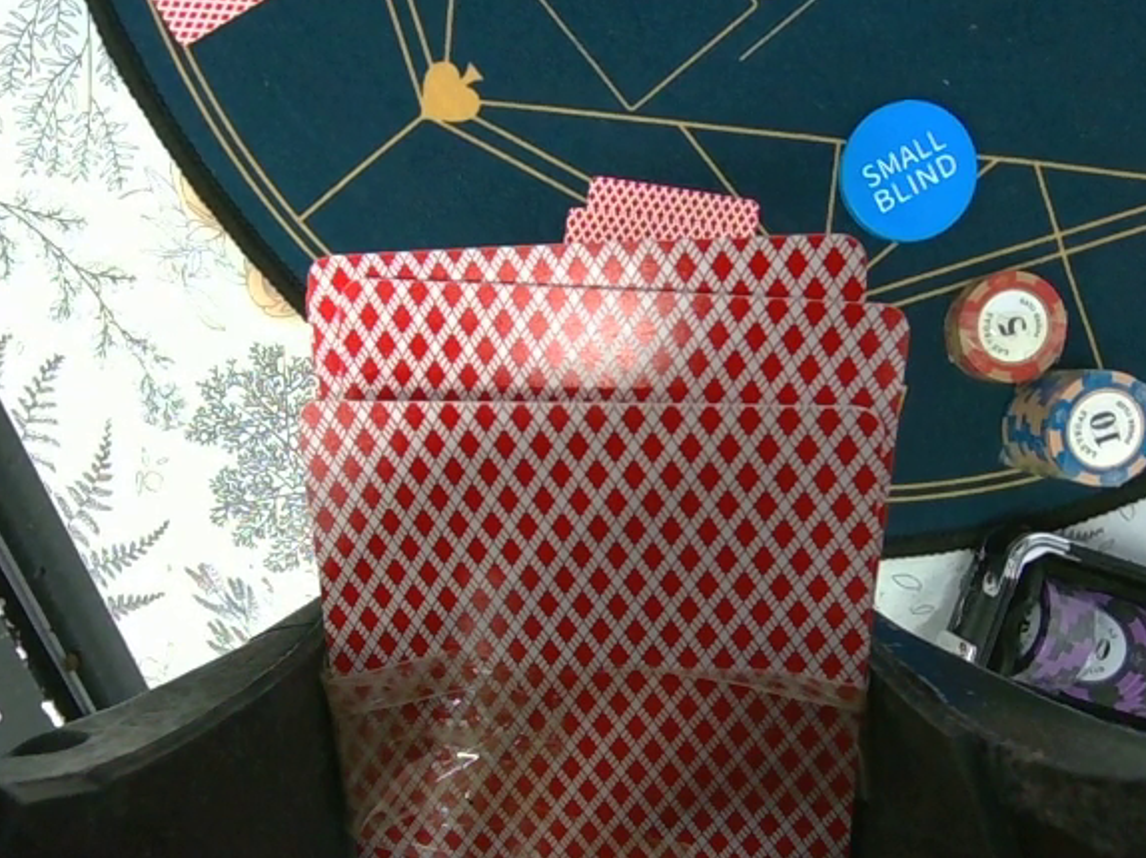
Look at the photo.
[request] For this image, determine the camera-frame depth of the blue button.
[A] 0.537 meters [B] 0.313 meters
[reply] [B]
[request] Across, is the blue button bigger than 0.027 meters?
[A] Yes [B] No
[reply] [A]
